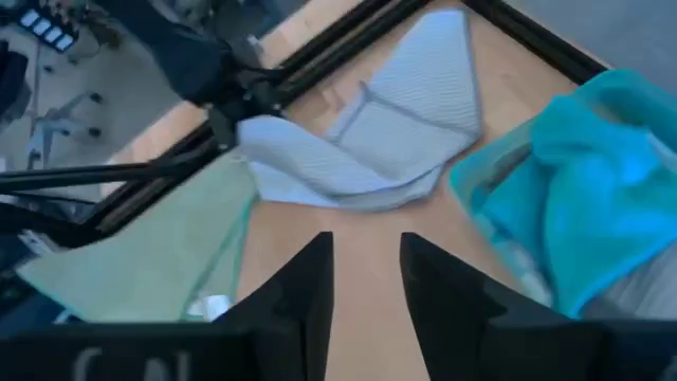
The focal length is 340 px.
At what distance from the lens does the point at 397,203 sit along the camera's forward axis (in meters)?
0.406

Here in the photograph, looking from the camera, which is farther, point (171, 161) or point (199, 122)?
point (199, 122)

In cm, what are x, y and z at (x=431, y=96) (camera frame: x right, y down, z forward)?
(12.1, -12.0, 44.1)

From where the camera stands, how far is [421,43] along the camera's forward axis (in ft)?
1.570

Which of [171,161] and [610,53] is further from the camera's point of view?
[171,161]

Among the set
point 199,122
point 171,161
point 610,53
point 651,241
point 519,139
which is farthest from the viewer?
point 199,122

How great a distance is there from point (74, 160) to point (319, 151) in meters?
2.646

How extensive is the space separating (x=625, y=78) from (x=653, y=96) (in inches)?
1.04

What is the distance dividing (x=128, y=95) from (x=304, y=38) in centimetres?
239.0

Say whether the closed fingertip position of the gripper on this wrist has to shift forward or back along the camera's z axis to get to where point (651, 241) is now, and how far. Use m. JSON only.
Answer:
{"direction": "forward", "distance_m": 0.150}

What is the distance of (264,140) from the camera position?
499 millimetres

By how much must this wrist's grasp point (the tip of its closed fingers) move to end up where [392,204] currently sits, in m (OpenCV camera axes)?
(0.056, -0.001, 0.299)

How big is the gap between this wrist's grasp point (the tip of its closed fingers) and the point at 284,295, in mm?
49

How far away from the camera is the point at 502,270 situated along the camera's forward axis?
0.340 meters

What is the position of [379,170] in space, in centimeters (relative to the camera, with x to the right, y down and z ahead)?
(5.2, -2.4, 42.1)

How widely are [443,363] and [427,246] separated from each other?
3.0 cm

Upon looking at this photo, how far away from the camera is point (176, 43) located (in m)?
0.406

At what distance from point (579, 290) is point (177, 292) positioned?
47.1 centimetres

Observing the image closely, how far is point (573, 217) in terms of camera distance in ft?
0.920

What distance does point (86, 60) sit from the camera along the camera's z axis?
2955 mm

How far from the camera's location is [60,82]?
2983 mm

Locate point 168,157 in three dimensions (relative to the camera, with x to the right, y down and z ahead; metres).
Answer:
(-0.273, -0.054, 0.557)

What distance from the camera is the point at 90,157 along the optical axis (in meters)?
2.324

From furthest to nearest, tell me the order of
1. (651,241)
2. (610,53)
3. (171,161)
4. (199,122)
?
(199,122), (171,161), (610,53), (651,241)

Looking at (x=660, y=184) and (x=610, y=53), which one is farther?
(x=610, y=53)

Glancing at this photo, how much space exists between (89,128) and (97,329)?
9.973 feet

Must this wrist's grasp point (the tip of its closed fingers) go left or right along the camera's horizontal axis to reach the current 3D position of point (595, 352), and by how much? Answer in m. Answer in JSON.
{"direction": "right", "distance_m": 0.019}
